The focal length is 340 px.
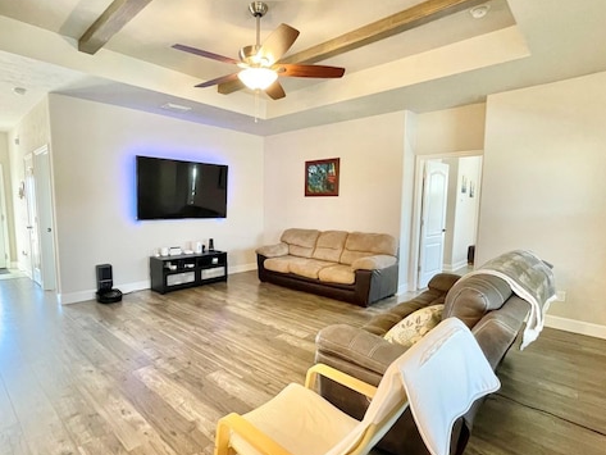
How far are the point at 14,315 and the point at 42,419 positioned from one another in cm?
246

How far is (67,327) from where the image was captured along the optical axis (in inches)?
133

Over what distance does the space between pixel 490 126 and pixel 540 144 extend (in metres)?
0.55

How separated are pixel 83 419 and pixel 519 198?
182 inches

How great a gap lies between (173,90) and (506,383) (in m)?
4.60

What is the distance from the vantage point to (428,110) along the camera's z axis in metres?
4.99

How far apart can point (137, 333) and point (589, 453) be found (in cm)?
355

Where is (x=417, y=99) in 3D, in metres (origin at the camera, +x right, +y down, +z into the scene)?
(1.40, -1.60, 4.45)

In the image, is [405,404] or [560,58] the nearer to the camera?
[405,404]

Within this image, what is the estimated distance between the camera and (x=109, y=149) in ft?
15.0

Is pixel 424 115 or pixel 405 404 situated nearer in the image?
pixel 405 404

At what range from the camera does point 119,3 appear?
259 centimetres

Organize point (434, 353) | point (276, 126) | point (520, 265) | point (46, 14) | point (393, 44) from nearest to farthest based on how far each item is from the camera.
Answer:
point (434, 353) → point (520, 265) → point (46, 14) → point (393, 44) → point (276, 126)

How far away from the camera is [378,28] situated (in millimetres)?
3202

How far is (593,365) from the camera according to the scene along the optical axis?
3053 millimetres

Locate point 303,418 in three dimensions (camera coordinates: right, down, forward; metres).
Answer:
(-0.01, 0.89, 1.55)

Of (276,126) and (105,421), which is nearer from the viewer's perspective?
(105,421)

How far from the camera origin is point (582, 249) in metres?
3.76

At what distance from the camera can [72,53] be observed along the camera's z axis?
3330mm

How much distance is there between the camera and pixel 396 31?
318cm

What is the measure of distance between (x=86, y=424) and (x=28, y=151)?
15.7ft

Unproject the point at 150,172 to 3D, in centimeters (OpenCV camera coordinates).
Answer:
(-229, -81, 491)

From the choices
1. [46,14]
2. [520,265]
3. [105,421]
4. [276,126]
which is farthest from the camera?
[276,126]
